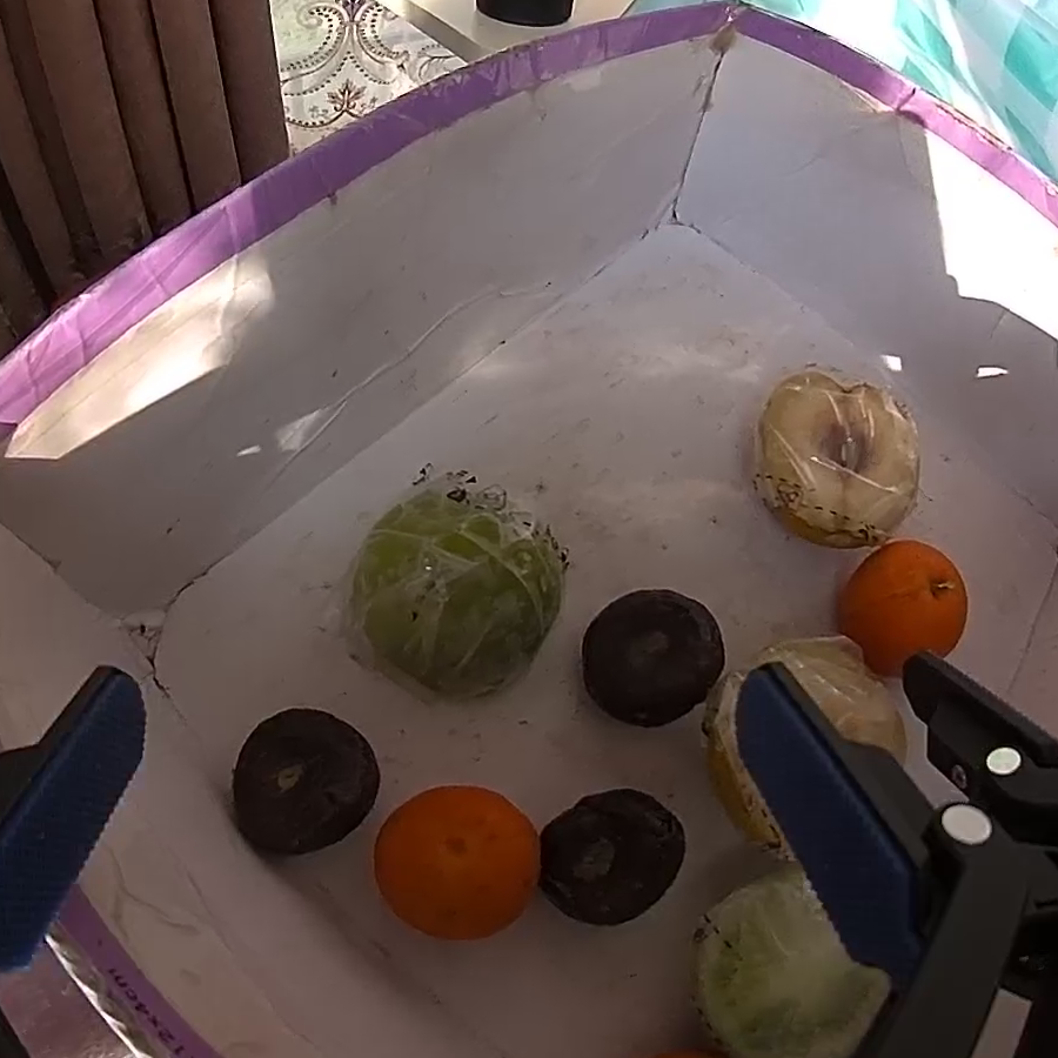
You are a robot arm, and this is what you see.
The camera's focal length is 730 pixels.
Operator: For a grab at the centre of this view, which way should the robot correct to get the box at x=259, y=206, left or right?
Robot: left
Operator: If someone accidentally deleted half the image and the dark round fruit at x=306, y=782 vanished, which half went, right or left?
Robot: left
